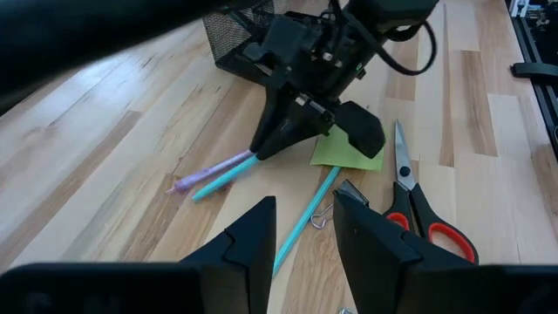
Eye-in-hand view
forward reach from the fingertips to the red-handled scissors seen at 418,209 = 13.6 cm.
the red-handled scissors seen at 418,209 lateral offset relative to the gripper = Right by 11.9 cm.
